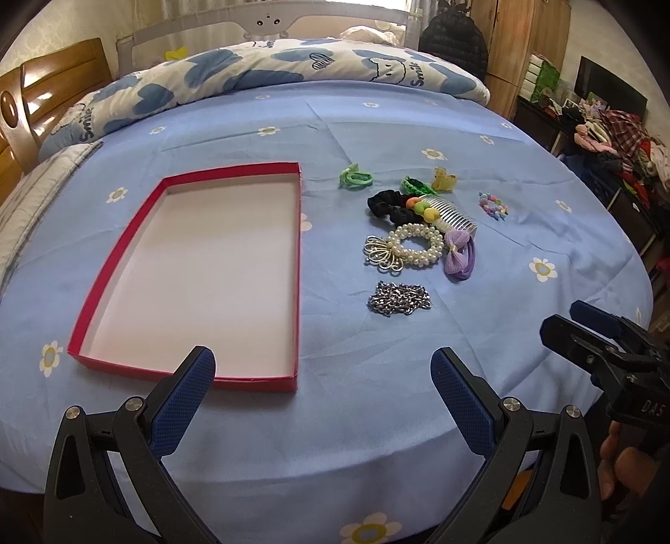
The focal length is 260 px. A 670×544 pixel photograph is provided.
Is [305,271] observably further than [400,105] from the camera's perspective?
No

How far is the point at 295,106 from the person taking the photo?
563 millimetres

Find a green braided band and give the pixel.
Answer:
[412, 184]

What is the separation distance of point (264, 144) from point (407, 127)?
32.9cm

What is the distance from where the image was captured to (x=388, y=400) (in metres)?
0.161

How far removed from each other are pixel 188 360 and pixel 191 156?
1.433 ft

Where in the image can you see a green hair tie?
[355, 178]

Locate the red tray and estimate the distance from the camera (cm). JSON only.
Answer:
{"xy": [293, 267], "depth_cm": 23.9}

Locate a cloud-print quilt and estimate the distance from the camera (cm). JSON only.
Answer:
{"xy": [272, 80], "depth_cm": 67.4}

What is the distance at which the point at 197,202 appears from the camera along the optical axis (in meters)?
0.308

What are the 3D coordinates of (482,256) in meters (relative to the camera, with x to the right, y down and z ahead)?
(0.185, -0.022, 0.260)

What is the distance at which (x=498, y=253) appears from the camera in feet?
0.866

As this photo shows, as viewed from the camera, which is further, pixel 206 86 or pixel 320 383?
pixel 206 86

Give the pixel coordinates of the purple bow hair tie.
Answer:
[459,260]

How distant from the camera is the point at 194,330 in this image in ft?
0.632

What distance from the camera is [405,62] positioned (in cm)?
73.6

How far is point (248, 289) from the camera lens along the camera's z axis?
0.222 metres

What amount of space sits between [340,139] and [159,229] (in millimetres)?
344

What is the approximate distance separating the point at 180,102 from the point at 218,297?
0.826 m

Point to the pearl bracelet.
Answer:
[418, 249]

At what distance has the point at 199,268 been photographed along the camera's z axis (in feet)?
0.773

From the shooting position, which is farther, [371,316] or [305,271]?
[305,271]

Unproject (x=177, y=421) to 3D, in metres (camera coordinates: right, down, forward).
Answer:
(-0.051, 0.051, 0.069)
